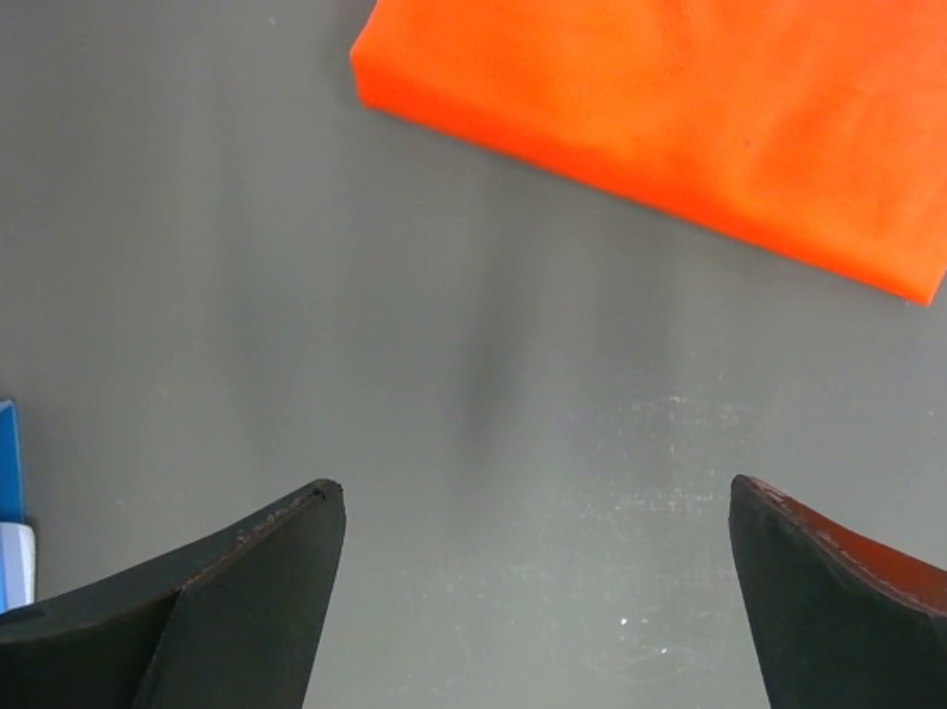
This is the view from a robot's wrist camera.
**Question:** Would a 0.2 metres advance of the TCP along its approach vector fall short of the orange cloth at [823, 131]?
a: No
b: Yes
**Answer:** a: No

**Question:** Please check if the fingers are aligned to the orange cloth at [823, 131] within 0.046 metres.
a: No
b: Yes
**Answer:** a: No

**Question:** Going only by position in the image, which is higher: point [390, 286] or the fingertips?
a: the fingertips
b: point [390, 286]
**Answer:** b: point [390, 286]

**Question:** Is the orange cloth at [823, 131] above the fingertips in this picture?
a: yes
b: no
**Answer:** a: yes

